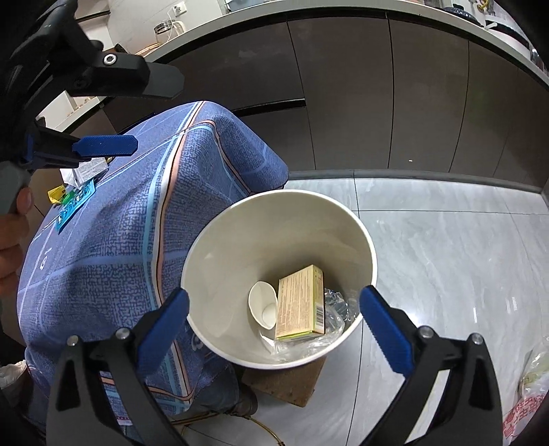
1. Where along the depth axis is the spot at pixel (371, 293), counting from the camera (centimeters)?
9.6 centimetres
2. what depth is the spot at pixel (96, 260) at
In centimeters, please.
11.9 centimetres
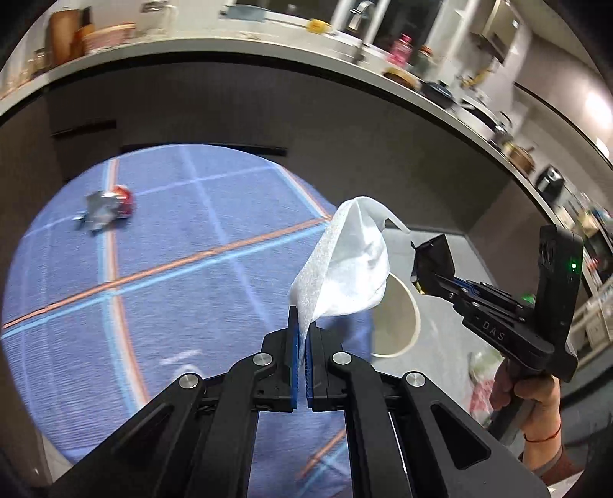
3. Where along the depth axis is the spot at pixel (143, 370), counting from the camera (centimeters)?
16.4 centimetres
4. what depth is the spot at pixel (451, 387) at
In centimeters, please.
84.1 centimetres
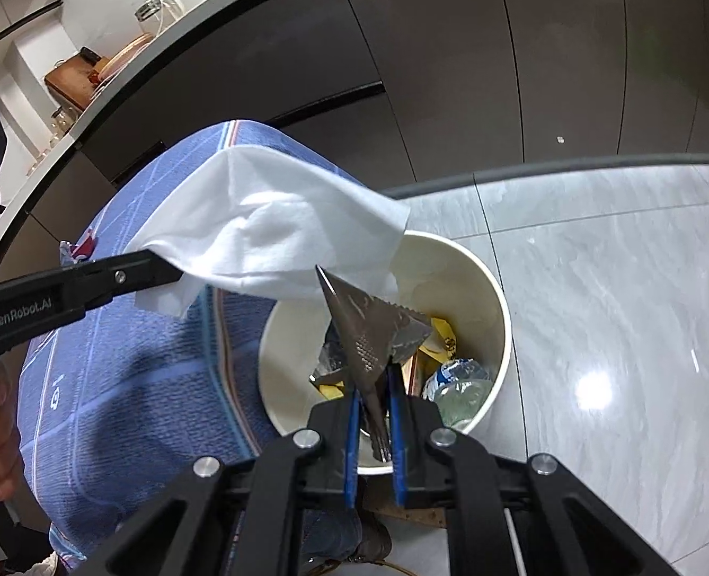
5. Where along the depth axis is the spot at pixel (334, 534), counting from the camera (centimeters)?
34.8 centimetres
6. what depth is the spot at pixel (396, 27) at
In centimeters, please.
54.5 centimetres
